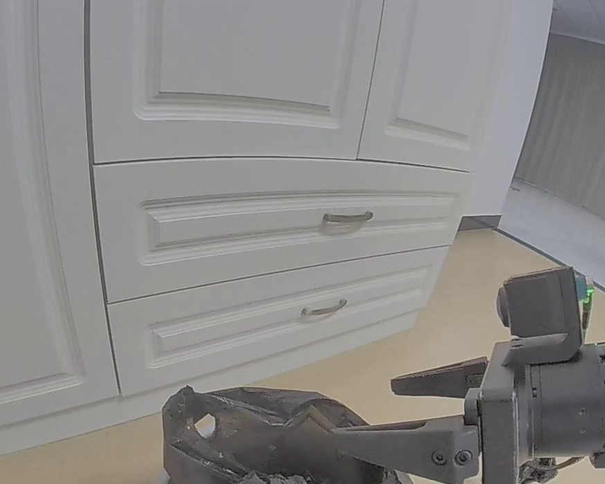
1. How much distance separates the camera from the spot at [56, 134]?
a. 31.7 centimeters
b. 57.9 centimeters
a. 31.7 centimeters
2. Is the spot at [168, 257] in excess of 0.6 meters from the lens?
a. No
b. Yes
a. No
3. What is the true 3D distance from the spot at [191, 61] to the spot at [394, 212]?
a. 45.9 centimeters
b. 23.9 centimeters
a. 45.9 centimeters
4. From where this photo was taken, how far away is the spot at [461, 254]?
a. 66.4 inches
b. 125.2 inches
a. 66.4 inches
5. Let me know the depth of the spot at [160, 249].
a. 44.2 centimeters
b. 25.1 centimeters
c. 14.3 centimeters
a. 44.2 centimeters
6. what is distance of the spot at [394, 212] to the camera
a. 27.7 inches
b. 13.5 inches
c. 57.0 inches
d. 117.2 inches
a. 27.7 inches
